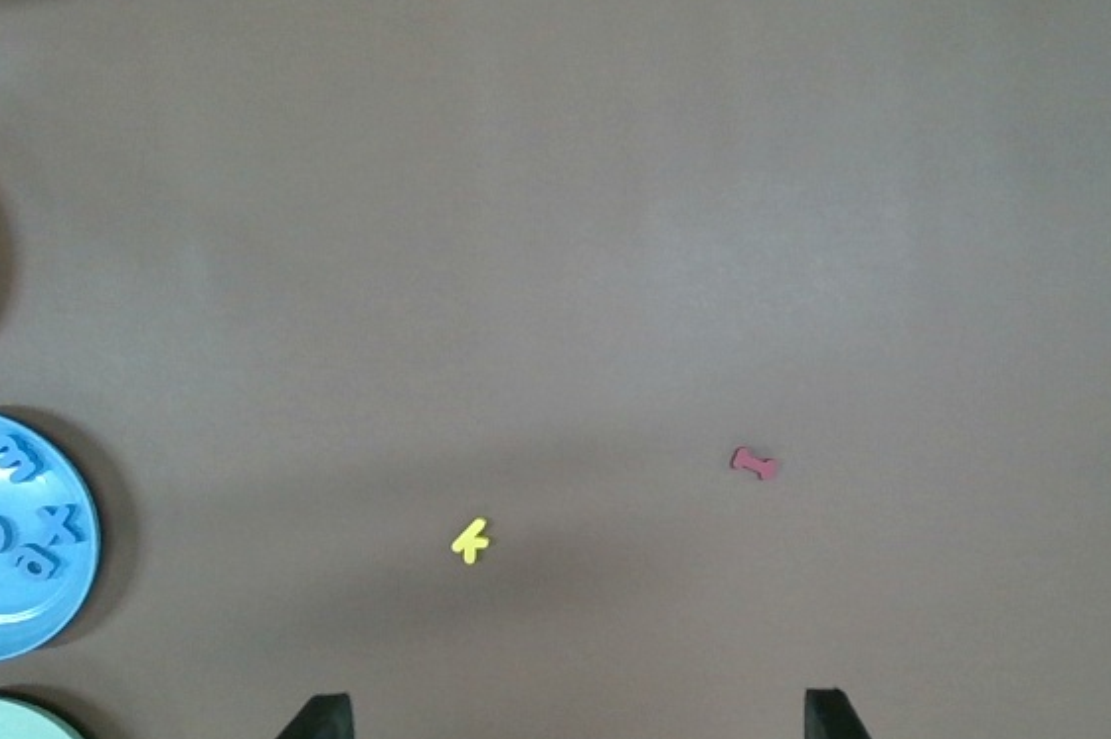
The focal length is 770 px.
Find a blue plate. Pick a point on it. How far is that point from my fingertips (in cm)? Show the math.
Where the fingertips would meet: pixel (580, 702), depth ~ 16.4 cm
Blue plate: pixel (44, 508), depth ~ 60.0 cm
Forward = object depth - fingertip depth = 60.0 - 16.4 = 43.6 cm
Right of the fingertips ~ -45.4 cm
Down from the fingertips ~ 0.7 cm
Distance = sqrt(forward**2 + right**2 + down**2) = sqrt(43.6**2 + (-45.4)**2 + 0.7**2) = 62.9 cm
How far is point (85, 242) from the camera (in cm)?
58.6
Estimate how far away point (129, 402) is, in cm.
59.8
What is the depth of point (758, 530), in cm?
60.1
